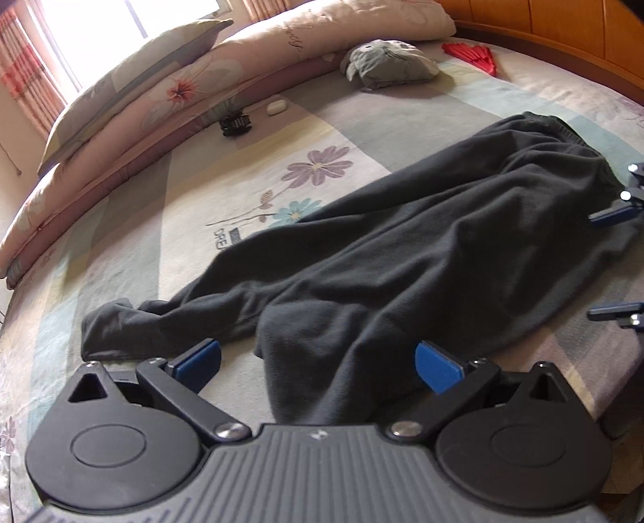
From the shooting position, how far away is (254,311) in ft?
0.918

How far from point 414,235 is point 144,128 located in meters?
0.751

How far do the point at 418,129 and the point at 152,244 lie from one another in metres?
0.471

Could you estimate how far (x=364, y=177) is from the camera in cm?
38.2

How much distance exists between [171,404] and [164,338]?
9.57 inches

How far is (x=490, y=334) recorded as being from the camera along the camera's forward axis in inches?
8.20

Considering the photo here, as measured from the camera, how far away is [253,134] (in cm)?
59.0

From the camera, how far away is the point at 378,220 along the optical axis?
0.304 metres

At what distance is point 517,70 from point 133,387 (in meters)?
0.870

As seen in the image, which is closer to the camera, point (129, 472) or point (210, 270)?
point (129, 472)

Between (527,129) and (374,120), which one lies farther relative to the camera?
(374,120)

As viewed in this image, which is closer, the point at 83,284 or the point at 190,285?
the point at 190,285

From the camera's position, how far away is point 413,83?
1.749 ft

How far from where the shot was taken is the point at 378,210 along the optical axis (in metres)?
0.310

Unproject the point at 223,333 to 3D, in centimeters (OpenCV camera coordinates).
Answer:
(-9.3, 6.0, 27.9)

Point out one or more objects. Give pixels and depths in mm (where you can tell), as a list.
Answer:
- red folding fan [471,56]: 556 mm
- patterned bed sheet [160,209]: 511 mm
- grey plush cushion [388,65]: 500 mm
- long floral bolster [201,80]: 607 mm
- wooden headboard [563,24]
- small white case [277,108]: 627 mm

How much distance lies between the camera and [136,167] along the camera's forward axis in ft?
2.333

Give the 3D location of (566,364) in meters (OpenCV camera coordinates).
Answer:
(0.200, 0.075, 0.172)
